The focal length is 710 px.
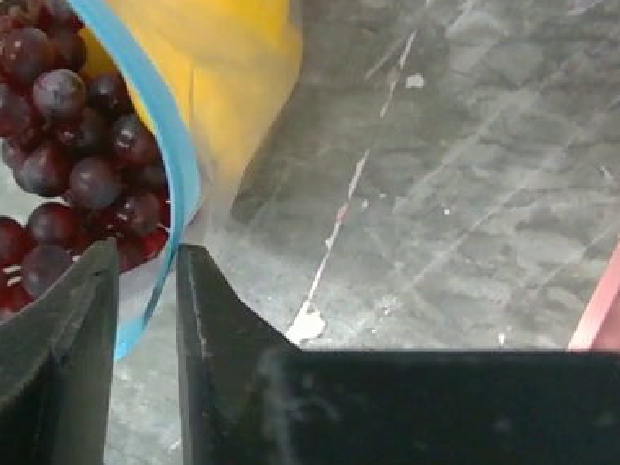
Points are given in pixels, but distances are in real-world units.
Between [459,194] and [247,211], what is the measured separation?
0.102 meters

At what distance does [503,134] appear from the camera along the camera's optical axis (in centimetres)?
32.4

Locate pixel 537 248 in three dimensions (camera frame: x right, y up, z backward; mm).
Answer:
(94, -6, -323)

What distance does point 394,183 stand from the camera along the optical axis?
0.339m

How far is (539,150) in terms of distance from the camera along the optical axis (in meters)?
0.320

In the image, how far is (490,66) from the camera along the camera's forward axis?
323mm

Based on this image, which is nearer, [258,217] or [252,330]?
[252,330]

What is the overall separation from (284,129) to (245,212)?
4.7cm

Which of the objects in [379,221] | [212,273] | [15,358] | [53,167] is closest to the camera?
[15,358]

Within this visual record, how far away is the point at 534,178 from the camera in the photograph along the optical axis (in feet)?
1.054

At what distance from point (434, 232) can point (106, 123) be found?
0.158 metres

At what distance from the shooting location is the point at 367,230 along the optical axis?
1.130ft

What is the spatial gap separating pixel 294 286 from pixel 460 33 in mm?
141

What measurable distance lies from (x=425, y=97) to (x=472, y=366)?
1.005ft

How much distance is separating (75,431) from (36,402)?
19 millimetres

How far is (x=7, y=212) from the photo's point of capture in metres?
0.411

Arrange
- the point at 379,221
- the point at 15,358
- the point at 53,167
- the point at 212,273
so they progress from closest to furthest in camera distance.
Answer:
the point at 15,358 → the point at 212,273 → the point at 53,167 → the point at 379,221

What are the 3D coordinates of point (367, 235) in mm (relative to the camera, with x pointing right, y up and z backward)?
(26, -1, -344)

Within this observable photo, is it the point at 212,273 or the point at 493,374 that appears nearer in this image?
the point at 493,374

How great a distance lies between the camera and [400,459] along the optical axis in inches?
1.31

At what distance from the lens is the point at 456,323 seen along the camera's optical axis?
33.5 cm

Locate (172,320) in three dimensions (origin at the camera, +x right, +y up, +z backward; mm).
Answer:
(-75, -47, -379)
